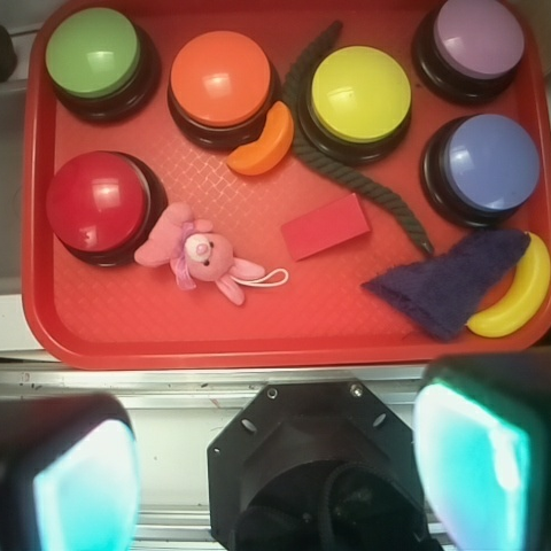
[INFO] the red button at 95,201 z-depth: 25.2 centimeters
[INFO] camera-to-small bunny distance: 26.0 centimeters
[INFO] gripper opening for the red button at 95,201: 6.8 centimeters
